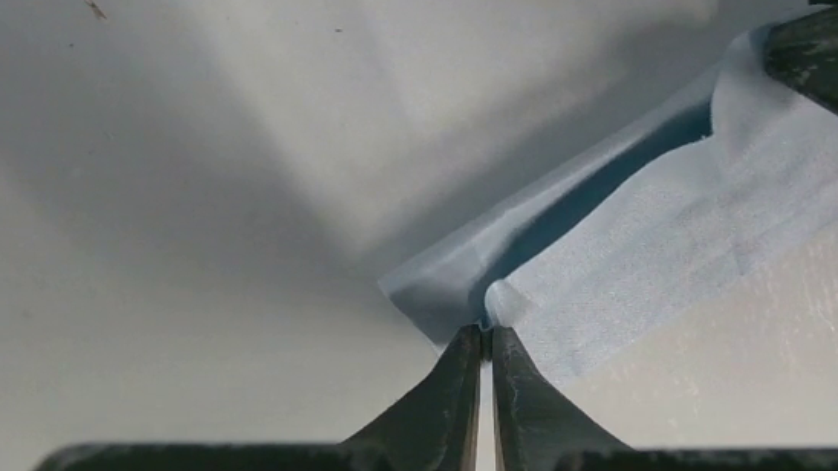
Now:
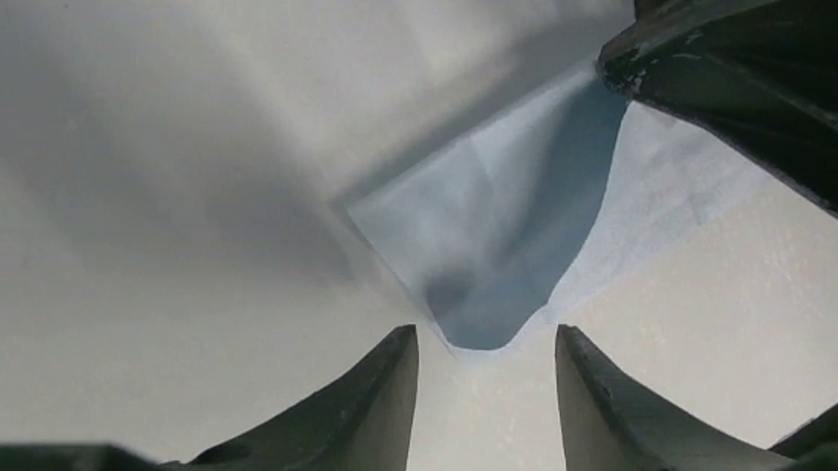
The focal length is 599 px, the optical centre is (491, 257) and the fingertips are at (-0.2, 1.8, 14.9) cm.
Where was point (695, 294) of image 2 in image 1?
[732, 344]
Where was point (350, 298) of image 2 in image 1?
[375, 351]
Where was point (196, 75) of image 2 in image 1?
[210, 119]
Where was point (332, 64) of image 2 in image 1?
[358, 110]
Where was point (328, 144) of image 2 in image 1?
[351, 196]
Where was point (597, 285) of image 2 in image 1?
[630, 335]
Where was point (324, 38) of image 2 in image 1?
[351, 81]
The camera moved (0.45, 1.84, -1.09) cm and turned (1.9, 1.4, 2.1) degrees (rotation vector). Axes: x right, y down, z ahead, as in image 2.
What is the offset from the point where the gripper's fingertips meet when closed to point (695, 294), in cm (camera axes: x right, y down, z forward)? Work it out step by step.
In image 1: (732, 344)
Lens distortion: small
Without the rotation = (732, 344) rotated by (-1.9, -1.4, -2.1) degrees = (720, 355)
Disparity in y = 355 - 294 = 61 px
Pixels from centre = 355 - 257 = 98 px
Depth = (focal length * move down - pixels from centre * move ahead) / disparity = (599 * 1.84 - 98 * (-1.09)) / 61 = (1102.16 - (-106.82)) / 61 = 1208.98 / 61 = 19.8 cm
Right of the camera = (x - centre x) * depth / focal length = (695 - 491) * 19.8 / 599 = 6.7 cm
Down from the camera = (y - centre y) * depth / focal length = (294 - 257) * 19.8 / 599 = 1.2 cm
Offset = (right, down, depth) - fingertips = (6.7, 1.2, 19.8) - (-0.2, 1.8, 14.9) = (6.9, -0.6, 4.9) cm
Between the fingers? no
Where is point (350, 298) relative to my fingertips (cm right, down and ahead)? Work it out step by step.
In image 1: (375, 351)
Lens distortion: small
Without the rotation = (375, 351) rotated by (-1.9, -1.4, -2.1) degrees = (363, 377)
Disparity in y = 377 - 298 = 79 px
Pixels from centre = 377 - 257 = 120 px
Depth = (focal length * move down - pixels from centre * move ahead) / disparity = (599 * 1.84 - 120 * (-1.09)) / 79 = (1102.16 - (-130.8)) / 79 = 1232.96 / 79 = 15.6 cm
Right of the camera = (x - centre x) * depth / focal length = (350 - 491) * 15.6 / 599 = -3.7 cm
Down from the camera = (y - centre y) * depth / focal length = (298 - 257) * 15.6 / 599 = 1.1 cm
Offset = (right, down, depth) - fingertips = (-3.7, 1.1, 15.6) - (-0.2, 1.8, 14.9) = (-3.5, -0.7, 0.7) cm
Between the fingers? maybe
